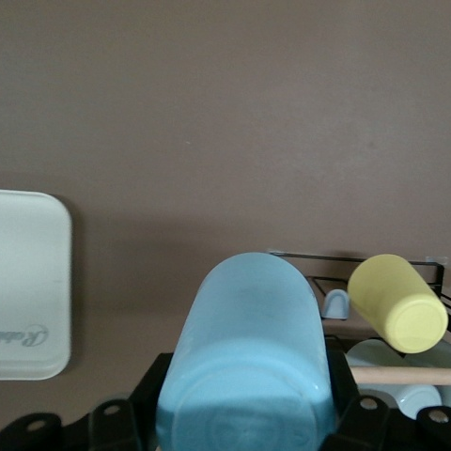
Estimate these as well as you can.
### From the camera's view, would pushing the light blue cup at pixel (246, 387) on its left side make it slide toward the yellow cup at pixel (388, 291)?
yes

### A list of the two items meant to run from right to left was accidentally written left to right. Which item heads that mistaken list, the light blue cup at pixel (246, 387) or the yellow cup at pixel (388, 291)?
the light blue cup

